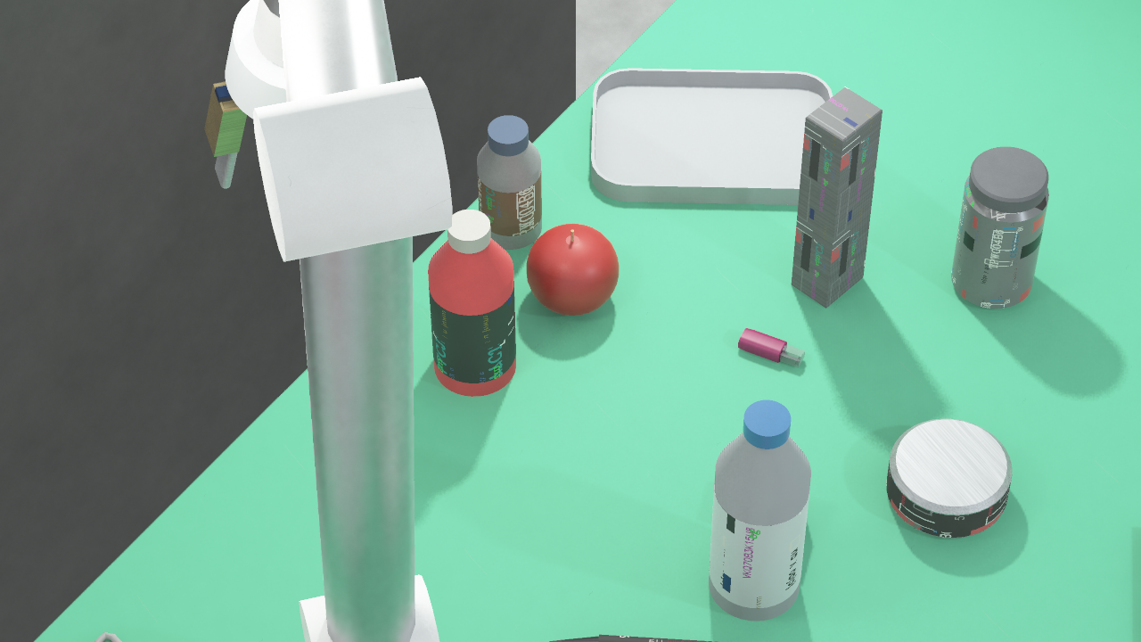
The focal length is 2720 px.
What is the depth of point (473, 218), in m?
1.883
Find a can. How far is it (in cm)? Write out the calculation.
Location: (948, 478)
Edge pixels: (888, 468), (1009, 488)
Span in the image = sqrt((1009 - 888)^2 + (488 - 468)^2) = 123 px
Actual span ≈ 8.4 cm
Depth = focal length * actual span / span in the image = 2720 * 8.4 / 123 = 185.8 cm
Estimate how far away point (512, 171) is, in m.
2.009
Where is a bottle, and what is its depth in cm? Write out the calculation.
Location: (510, 184)
Edge pixels: (478, 183), (540, 181)
Span in the image = sqrt((540 - 478)^2 + (183 - 181)^2) = 62 px
Actual span ≈ 4.6 cm
Depth = focal length * actual span / span in the image = 2720 * 4.6 / 62 = 201.8 cm
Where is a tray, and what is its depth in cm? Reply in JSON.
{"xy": [701, 135], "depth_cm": 214.3}
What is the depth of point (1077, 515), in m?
1.899
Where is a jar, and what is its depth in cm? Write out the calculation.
Location: (1000, 227)
Edge pixels: (988, 308), (1013, 147)
Span in the image = sqrt((1013 - 988)^2 + (308 - 147)^2) = 163 px
Actual span ≈ 12.6 cm
Depth = focal length * actual span / span in the image = 2720 * 12.6 / 163 = 210.3 cm
